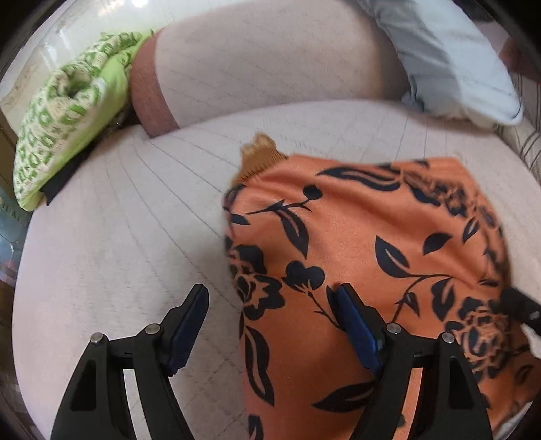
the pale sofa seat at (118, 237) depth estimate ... 20.2 centimeters
